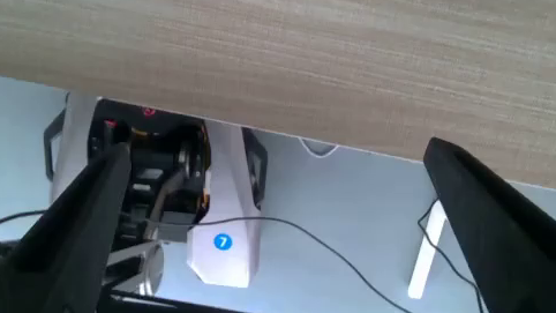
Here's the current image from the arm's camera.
Given the point at (2, 15) and the point at (292, 278), return the one farther from the camera. Tell me briefly.
The point at (292, 278).
For this image, determine the depth of the point at (392, 215). Tell me briefly.
Close to 1.23 meters.
Work out how far the point at (302, 307) is from the camera's viewpoint. Answer in a sentence.
It's 1.29 meters away.
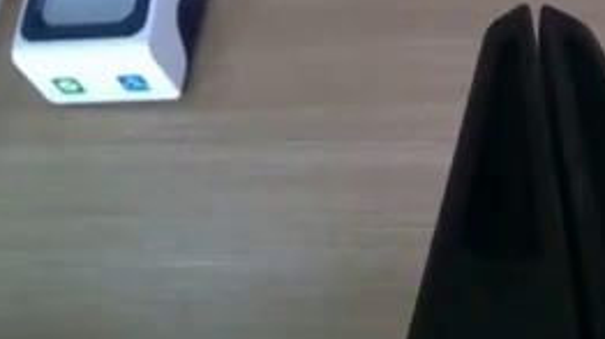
Given the point at (368, 153) and the point at (17, 132), return the one farther from the camera. Tell me briefly.
The point at (17, 132).
For this image, determine the depth of the point at (107, 24). Tell me briefly.
Close to 0.48 meters.
Work out how far the point at (174, 190) is from the camera's viewpoint. Answer in a sentence.
It's 0.48 meters away.
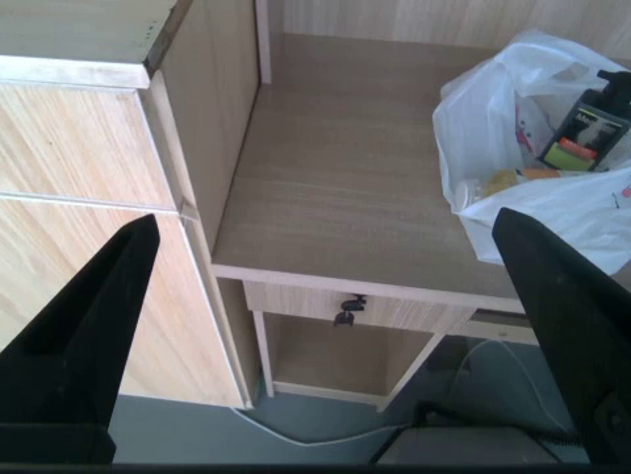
Given the point at (146, 141) and the point at (430, 166), return the one farther from the camera. Tell me briefly.
The point at (430, 166).
For this image, determine the depth of the point at (101, 113). Tell me briefly.
Close to 0.29 meters.
Work out how far the point at (391, 428) is from the camera's viewpoint. Answer in a sentence.
It's 1.03 meters away.
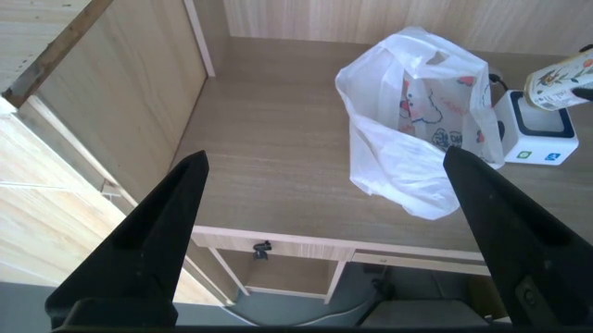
Given the point at (135, 229) and the point at (254, 74), return the one farther from the camera. Tell me briefly.
The point at (254, 74).
For this image, determine the depth of the point at (152, 119). Tell me briefly.
Close to 0.44 meters.
Work out how far the point at (61, 144) is from the camera's viewpoint. Answer in a sentence.
It's 0.30 meters away.
